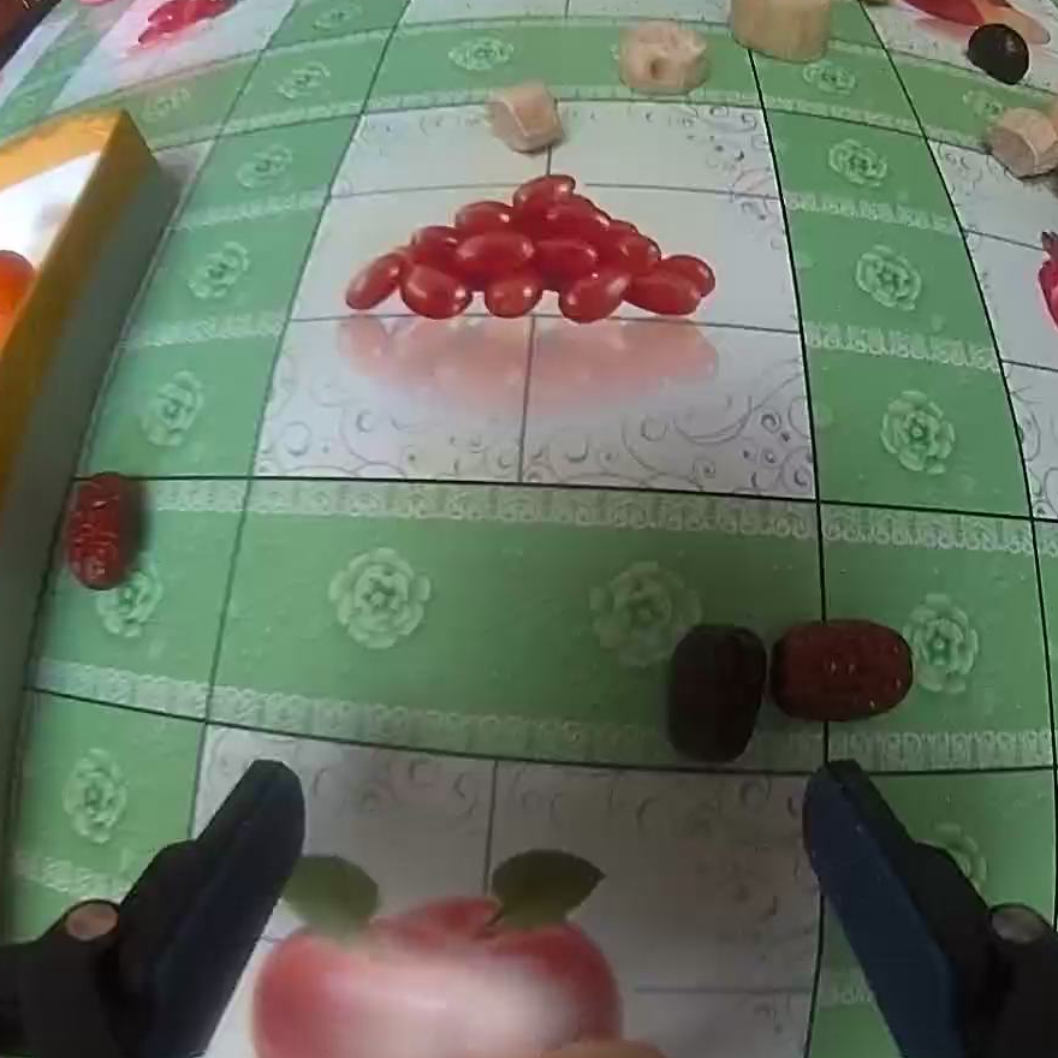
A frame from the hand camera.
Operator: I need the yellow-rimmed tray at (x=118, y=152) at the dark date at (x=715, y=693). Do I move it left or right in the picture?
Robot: right
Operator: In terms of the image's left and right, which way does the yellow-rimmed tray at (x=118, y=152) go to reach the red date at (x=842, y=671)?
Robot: right
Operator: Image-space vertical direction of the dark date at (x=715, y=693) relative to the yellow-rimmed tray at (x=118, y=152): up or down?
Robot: down
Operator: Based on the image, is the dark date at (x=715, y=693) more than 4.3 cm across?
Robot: no
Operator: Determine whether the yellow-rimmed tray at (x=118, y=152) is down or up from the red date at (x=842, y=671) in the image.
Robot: up
